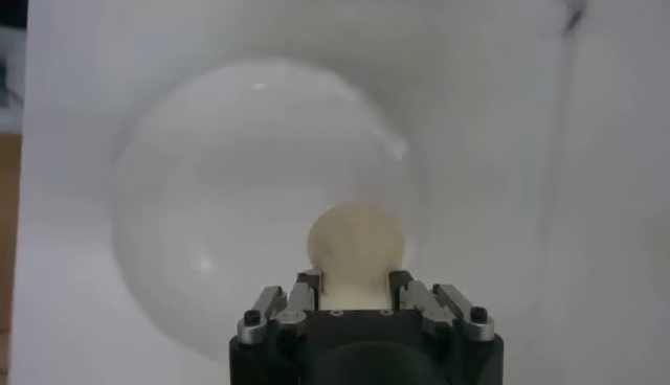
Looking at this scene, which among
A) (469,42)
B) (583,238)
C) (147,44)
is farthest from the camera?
(583,238)

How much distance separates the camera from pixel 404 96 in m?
0.416

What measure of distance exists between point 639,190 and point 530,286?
219 mm

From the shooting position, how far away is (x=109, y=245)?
35.6cm

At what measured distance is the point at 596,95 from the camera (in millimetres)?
472

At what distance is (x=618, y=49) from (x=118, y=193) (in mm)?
647

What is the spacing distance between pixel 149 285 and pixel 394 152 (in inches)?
12.03

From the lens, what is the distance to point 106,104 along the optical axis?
347 millimetres

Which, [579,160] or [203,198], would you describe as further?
[579,160]

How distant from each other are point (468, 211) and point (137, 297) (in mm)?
394

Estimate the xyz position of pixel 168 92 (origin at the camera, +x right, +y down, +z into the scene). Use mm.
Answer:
(-178, -108, 359)

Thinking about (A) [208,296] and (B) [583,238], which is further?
(B) [583,238]

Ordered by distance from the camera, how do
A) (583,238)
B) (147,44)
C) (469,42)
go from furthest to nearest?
1. (583,238)
2. (469,42)
3. (147,44)

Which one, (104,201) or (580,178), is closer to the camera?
(104,201)

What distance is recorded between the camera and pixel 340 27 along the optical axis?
1.294 feet

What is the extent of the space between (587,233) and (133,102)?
596 mm

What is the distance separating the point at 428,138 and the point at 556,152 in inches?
7.33

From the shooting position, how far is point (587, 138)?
474 millimetres

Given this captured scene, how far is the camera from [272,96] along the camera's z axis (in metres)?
0.363

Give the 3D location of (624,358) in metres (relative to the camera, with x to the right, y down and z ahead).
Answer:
(0.427, 0.242, 0.515)

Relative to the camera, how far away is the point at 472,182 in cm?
44.3

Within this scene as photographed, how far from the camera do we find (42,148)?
0.338m

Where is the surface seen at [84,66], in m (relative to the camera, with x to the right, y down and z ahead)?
(-0.252, -0.129, 0.341)
